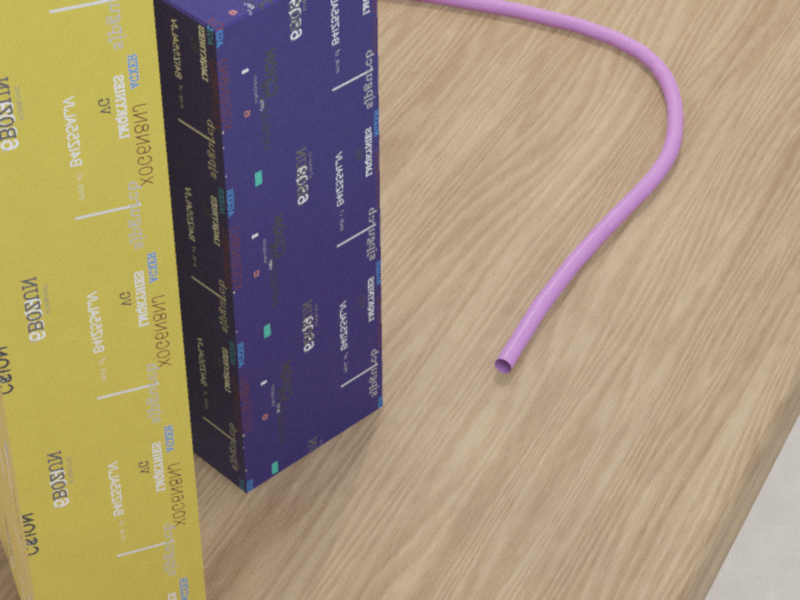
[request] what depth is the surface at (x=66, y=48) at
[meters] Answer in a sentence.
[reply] The distance from the camera to the surface at (x=66, y=48) is 0.570 m.
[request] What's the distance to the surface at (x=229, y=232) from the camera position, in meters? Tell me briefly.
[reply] The scene depth at the surface at (x=229, y=232) is 0.706 m.
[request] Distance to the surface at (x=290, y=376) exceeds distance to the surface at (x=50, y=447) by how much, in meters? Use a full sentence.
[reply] The distance from the camera to the surface at (x=290, y=376) minus the distance to the surface at (x=50, y=447) comes out to 0.116 m.
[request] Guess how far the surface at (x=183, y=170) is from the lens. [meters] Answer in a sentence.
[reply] Along the camera's viewing axis, the surface at (x=183, y=170) is 0.710 m out.
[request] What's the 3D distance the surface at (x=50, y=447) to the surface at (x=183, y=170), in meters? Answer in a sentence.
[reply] A straight line from the surface at (x=50, y=447) to the surface at (x=183, y=170) would be 0.110 m long.
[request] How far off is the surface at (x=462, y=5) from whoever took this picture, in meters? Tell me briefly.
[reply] The surface at (x=462, y=5) sits 1.030 m from the camera.
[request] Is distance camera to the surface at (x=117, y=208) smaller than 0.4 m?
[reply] No.
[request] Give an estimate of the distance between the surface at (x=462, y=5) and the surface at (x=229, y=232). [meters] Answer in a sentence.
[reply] As the crow flies, the surface at (x=462, y=5) to the surface at (x=229, y=232) is 0.354 m.
